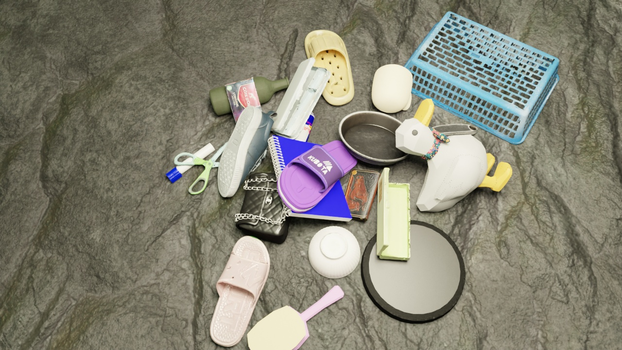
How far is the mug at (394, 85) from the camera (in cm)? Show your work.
Edges: (391, 64), (391, 113)
True span across the view ≈ 12.6 cm
Apparent span = 113 - 64 = 49 px
Focal length ≈ 450 px
Depth = focal length × true span / apparent span = 450 × 12.6 / 49 = 115.7 cm
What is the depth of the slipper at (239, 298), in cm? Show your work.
Edges: (259, 239), (216, 344)
True span across the view ≈ 24.3 cm
Apparent span = √((259 - 216)² + (344 - 239)²) = 113 px
Depth = focal length × true span / apparent span = 450 × 24.3 / 113 = 96.8 cm
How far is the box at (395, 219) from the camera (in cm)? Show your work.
Edges: (388, 168), (386, 259)
True span across the view ≈ 19.9 cm
Apparent span = √((388 - 386)² + (259 - 168)²) = 91 px
Depth = focal length × true span / apparent span = 450 × 19.9 / 91 = 98.4 cm
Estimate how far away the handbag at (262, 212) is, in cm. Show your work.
Edges: (262, 172), (262, 240)
True span across the view ≈ 15.4 cm
Apparent span = 240 - 172 = 68 px
Depth = focal length × true span / apparent span = 450 × 15.4 / 68 = 101.9 cm
